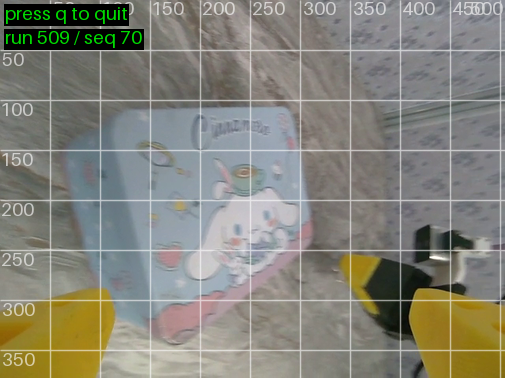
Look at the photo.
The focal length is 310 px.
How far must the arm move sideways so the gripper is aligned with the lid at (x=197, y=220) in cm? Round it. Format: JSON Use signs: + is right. {"right_cm": -4}
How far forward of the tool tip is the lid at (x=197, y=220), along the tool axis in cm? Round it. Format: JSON {"answer_cm": 9}
